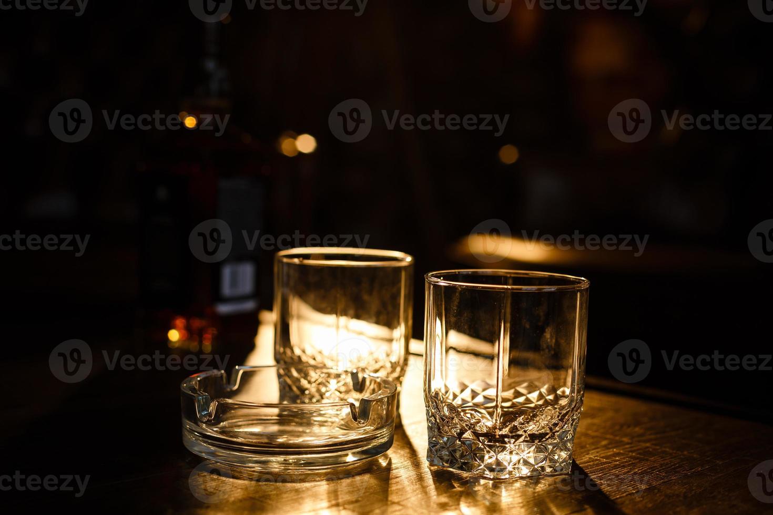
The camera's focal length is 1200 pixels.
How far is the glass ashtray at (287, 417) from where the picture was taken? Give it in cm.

Depth: 62.2 cm.

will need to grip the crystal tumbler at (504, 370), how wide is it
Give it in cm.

7.6 cm wide.

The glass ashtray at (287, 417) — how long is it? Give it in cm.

Roughly 10.5 cm at its longest.

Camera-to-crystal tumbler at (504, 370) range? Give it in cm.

It's 56.6 cm away.

